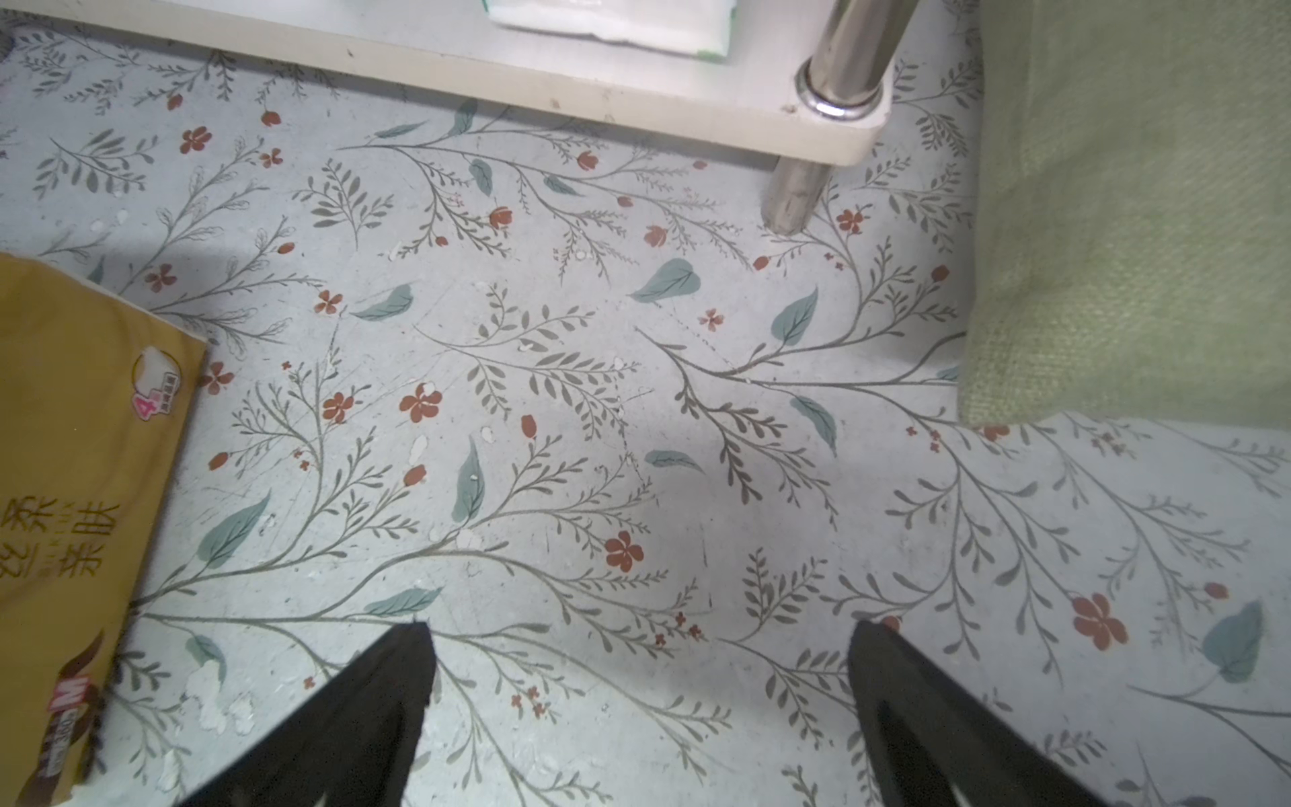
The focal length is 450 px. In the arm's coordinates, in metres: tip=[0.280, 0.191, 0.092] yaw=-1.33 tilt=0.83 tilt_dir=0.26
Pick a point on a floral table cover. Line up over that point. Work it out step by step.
Floral table cover: pixel (571, 421)
Spot straight below the gripper: (647, 623)
Gap right in the picture ≈ -0.033 m
Gap up in the picture ≈ 0.074 m
Picture right, in the arm's axes = (cos(yaw), sin(yaw)) = (cos(-1.33), sin(-1.33)) = (0.238, -0.971)
Picture up, in the arm's axes = (-sin(yaw), cos(yaw)) = (0.971, 0.238)
Move = gap right × picture right + gap up × picture up = -0.033 × (0.238, -0.971) + 0.074 × (0.971, 0.238) = (0.064, 0.050) m
Goal = tip + move = (0.280, 0.191) + (0.064, 0.050) = (0.344, 0.241) m
Distance to move = √(0.064² + 0.050²) = 0.081 m
Lined up to begin with (within 0.02 m)? 0.081 ≥ 0.02, so no
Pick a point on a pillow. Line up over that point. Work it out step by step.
Pillow: pixel (1131, 312)
Spot straight below the gripper: (647, 623)
Gap right in the picture ≈ 0.124 m
Gap up in the picture ≈ 0.073 m
Picture right, in the arm's axes = (cos(yaw), sin(yaw)) = (cos(-1.33), sin(-1.33)) = (0.238, -0.971)
Picture up, in the arm's axes = (-sin(yaw), cos(yaw)) = (0.971, 0.238)
Move = gap right × picture right + gap up × picture up = 0.124 × (0.238, -0.971) + 0.073 × (0.971, 0.238) = (0.100, -0.103) m
Goal = tip + move = (0.280, 0.191) + (0.100, -0.103) = (0.380, 0.088) m
Distance to move = √(0.100² + (-0.103)²) = 0.144 m
Lined up to begin with (within 0.02 m)? 0.144 ≥ 0.02, so no
